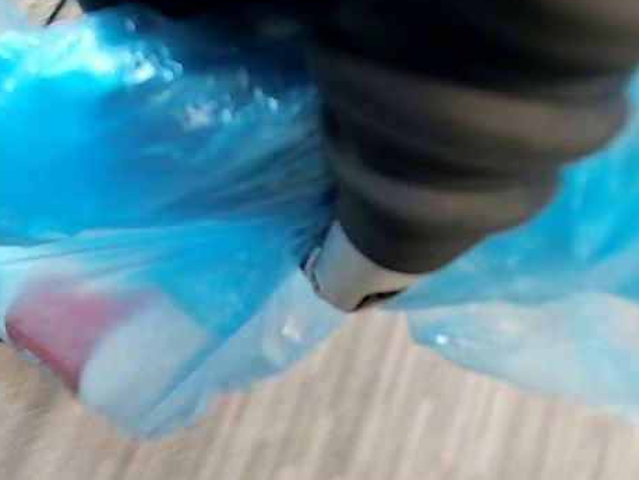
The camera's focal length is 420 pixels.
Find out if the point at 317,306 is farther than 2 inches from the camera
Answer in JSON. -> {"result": true}
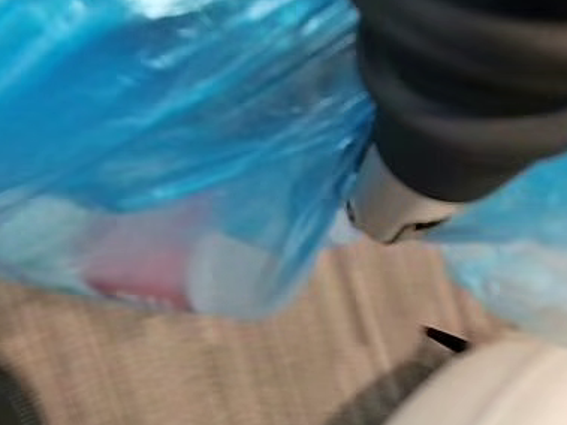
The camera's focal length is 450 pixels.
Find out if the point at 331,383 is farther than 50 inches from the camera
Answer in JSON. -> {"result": false}
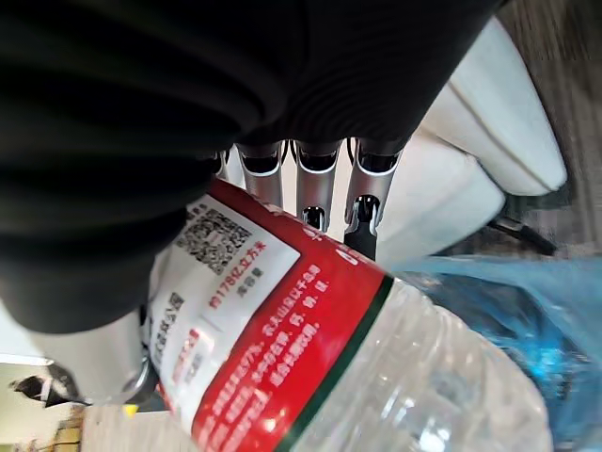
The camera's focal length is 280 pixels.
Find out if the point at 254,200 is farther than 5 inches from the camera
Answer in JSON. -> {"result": false}
